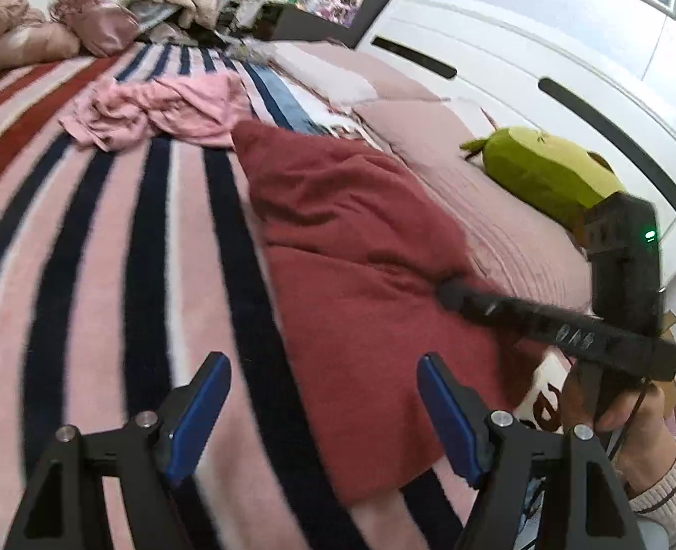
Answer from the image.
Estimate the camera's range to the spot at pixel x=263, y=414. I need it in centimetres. Approx. 15.9 cm
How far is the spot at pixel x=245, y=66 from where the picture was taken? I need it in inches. Approx. 30.8 in
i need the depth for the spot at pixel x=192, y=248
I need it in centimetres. Approx. 22.1 cm
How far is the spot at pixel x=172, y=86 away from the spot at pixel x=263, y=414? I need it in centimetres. Approx. 40.9 cm
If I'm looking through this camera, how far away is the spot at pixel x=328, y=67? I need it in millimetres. Approx. 792 mm
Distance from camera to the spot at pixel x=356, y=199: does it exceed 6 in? Yep
